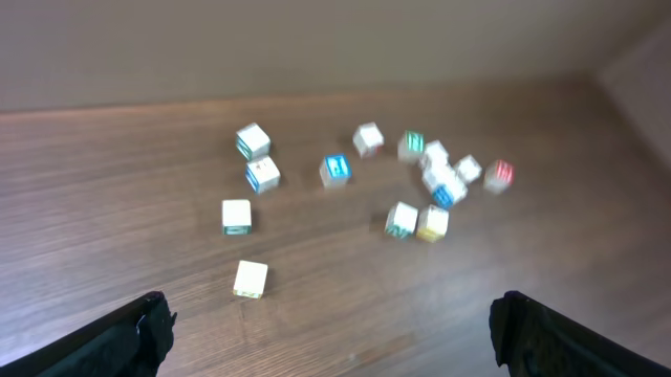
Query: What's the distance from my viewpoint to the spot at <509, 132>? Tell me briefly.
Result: Looks like 25.1 in.
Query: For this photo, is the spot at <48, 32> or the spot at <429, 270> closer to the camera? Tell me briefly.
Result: The spot at <48, 32>, it seems.
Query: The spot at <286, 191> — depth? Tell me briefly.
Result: Close to 17.5 in.
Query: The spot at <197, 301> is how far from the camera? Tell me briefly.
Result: It's about 13.9 in away.
